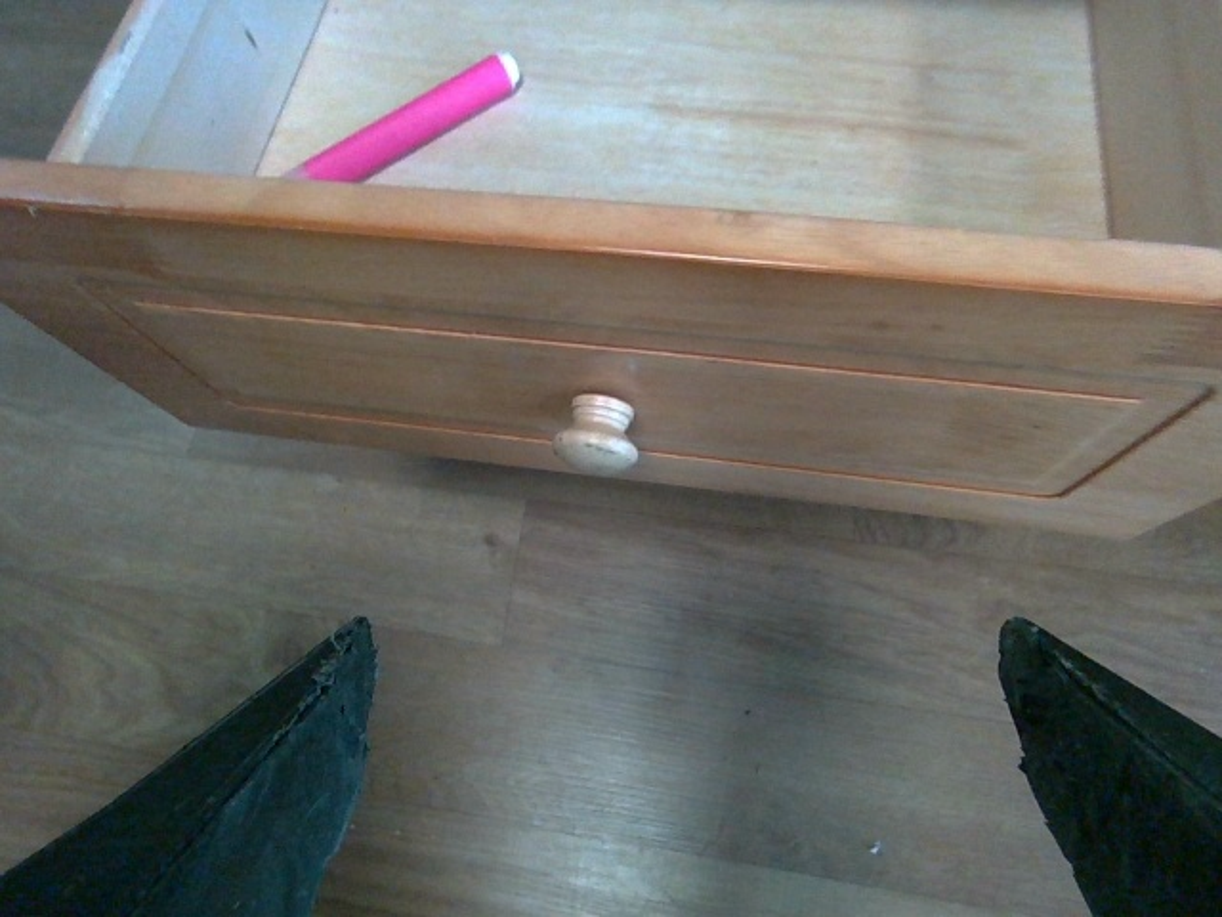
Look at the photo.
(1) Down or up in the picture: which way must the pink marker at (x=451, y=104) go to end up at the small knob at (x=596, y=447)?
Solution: down
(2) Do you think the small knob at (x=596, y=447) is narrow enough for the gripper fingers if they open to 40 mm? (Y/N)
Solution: Y
